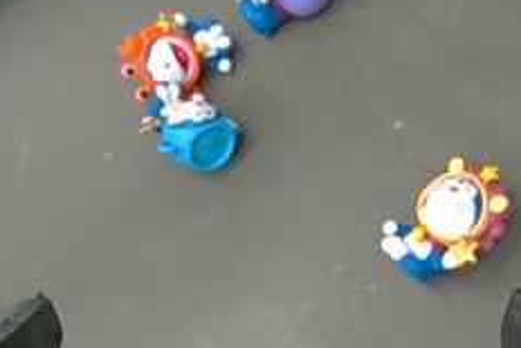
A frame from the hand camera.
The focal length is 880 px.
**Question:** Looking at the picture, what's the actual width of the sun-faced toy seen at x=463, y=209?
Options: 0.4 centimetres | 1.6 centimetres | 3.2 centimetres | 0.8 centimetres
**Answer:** 3.2 centimetres

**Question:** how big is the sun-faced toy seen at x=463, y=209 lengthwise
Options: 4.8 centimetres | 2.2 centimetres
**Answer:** 4.8 centimetres

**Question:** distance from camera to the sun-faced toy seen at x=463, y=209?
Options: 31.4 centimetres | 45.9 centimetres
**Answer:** 31.4 centimetres

